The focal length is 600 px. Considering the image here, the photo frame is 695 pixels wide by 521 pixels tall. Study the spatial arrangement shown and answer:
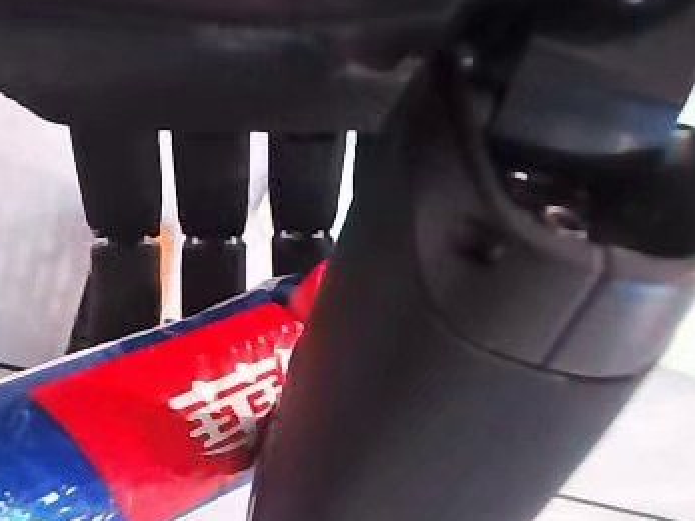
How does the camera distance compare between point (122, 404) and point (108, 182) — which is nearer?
point (122, 404)

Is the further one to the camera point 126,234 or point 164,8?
point 126,234

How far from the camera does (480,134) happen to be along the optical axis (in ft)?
0.173

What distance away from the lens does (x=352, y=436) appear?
0.064 meters

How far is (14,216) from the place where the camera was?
0.393 m

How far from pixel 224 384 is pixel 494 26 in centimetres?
6.9

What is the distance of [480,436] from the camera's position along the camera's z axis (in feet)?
0.190

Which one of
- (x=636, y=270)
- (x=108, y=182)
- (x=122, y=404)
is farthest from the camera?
(x=108, y=182)

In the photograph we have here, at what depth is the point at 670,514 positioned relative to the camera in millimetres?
646

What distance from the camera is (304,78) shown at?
6.3cm

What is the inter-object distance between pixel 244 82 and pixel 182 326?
55 mm

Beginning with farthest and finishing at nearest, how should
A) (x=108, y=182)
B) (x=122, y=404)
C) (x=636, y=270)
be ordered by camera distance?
(x=108, y=182) → (x=122, y=404) → (x=636, y=270)

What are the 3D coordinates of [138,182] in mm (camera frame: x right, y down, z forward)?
(-44, -16, 126)

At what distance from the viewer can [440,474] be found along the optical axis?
61 mm

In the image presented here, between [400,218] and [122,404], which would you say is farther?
[122,404]

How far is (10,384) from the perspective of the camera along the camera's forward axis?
0.091m

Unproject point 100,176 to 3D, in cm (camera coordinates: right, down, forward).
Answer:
(-5.1, -1.7, 12.3)

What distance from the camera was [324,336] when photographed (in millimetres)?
65

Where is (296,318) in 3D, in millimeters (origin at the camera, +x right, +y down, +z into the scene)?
(-10, 11, 112)
